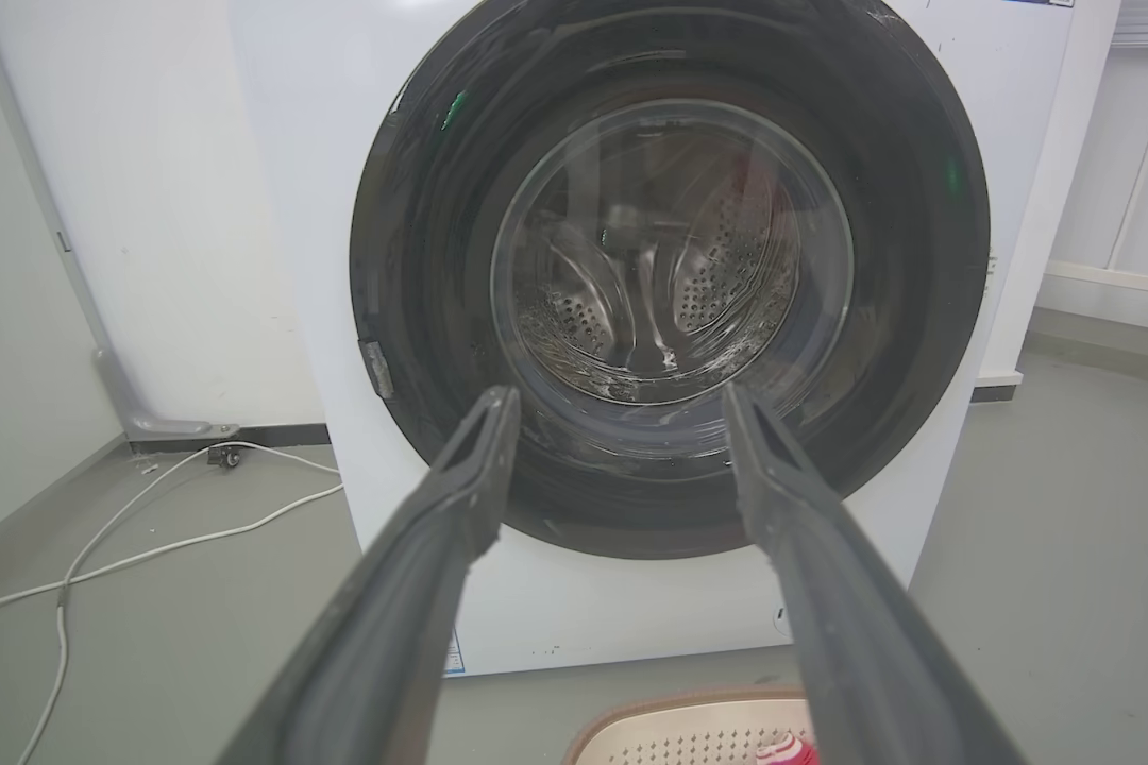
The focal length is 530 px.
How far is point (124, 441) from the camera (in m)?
1.049
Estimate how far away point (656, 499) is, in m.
0.493
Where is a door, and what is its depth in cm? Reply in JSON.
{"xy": [421, 213], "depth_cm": 36.7}
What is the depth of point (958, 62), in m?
0.380
